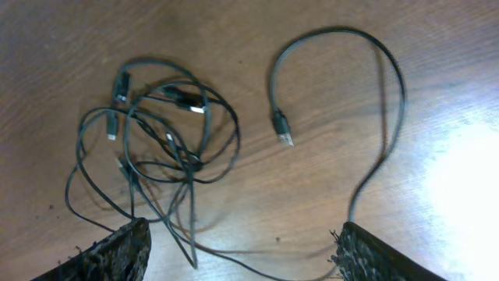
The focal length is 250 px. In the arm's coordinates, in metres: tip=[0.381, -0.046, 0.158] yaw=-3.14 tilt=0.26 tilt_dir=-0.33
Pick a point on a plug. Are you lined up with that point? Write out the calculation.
Plug: pixel (279, 121)
Spot straight below the gripper: (289, 121)
Gap right in the picture ~ -0.009 m
Gap up in the picture ~ 0.000 m
Picture right, in the arm's axes = (cos(yaw), sin(yaw)) = (cos(-3.14), sin(-3.14)) = (-1.000, -0.002)
Picture up, in the arm's axes = (-sin(yaw), cos(yaw)) = (0.002, -1.000)
Move = gap right * picture right + gap up * picture up = -0.009 * (-1.000, -0.002) + 0.000 * (0.002, -1.000) = (0.009, 0.000) m
New position = tip + move = (0.381, -0.046) + (0.009, 0.000) = (0.390, -0.046) m
Distance to move = sqrt(0.009**2 + 0.000**2) = 0.009 m
Lined up (within 0.02 m)? 0.009 < 0.02, so yes
